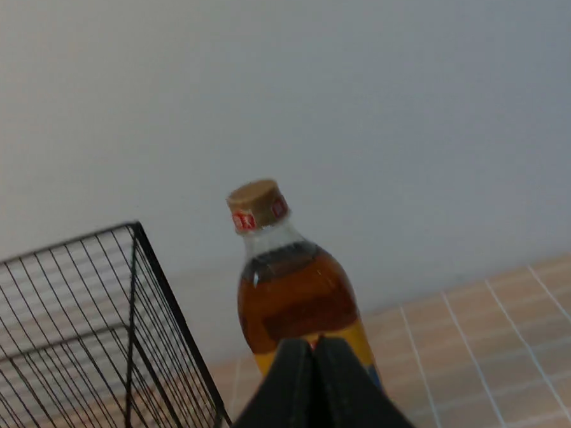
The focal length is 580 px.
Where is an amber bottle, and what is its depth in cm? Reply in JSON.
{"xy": [293, 291], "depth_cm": 35.4}
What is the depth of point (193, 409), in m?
0.54
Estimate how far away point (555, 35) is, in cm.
53.6
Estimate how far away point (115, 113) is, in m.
0.55
